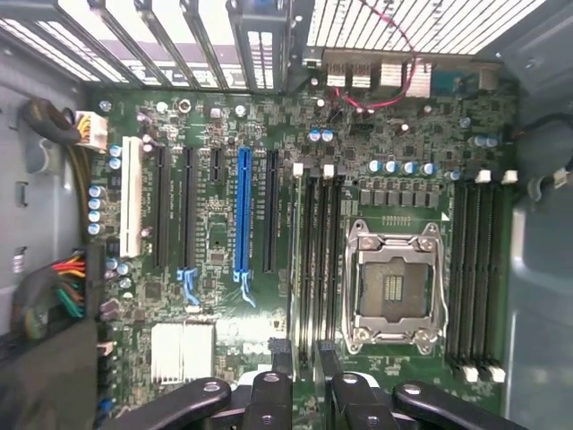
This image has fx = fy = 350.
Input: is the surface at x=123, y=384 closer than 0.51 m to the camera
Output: yep
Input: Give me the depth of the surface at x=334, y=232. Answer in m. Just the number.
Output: 0.268
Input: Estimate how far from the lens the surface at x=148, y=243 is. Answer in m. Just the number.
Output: 0.266
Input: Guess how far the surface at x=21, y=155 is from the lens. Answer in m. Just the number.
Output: 0.203
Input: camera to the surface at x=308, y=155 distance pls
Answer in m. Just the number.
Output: 0.267
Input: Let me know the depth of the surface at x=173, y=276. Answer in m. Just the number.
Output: 0.268
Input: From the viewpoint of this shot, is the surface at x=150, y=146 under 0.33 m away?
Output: yep
